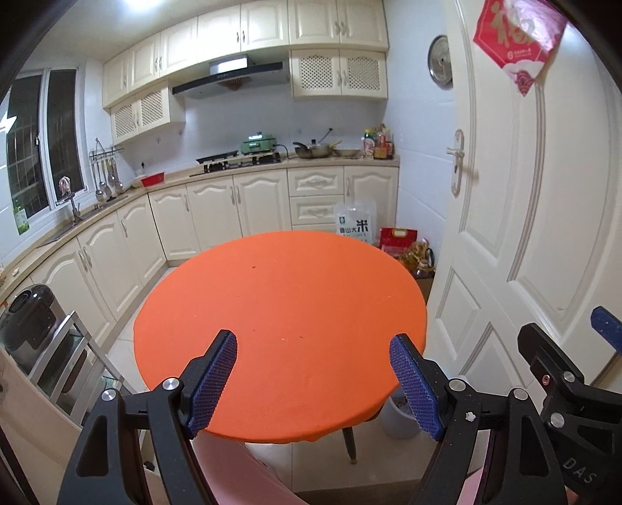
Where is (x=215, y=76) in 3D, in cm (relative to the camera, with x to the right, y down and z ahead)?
(-73.4, -148.2, 131.8)

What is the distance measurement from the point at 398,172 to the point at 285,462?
1.728 meters

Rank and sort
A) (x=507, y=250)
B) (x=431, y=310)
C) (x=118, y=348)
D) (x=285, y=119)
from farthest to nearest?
(x=285, y=119)
(x=118, y=348)
(x=431, y=310)
(x=507, y=250)

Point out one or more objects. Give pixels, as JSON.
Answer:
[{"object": "metal rack", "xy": [50, 350]}, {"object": "round orange table", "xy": [280, 319]}]

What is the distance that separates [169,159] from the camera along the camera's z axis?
6.699ft

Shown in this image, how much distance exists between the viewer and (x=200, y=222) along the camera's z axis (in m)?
1.845

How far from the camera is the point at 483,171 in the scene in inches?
17.65

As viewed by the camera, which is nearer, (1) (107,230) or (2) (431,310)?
(2) (431,310)

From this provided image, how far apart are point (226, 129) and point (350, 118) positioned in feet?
3.758

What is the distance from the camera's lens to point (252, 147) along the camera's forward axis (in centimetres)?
170.7

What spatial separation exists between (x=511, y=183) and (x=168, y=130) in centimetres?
272.6

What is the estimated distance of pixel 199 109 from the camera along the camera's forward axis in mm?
1807

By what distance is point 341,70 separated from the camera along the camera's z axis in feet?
4.627

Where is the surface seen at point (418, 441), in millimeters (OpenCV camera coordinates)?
(384, 618, 655)

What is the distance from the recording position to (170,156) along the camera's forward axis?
202.2 centimetres

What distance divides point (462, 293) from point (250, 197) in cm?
158.6

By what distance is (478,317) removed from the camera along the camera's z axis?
52.0 centimetres
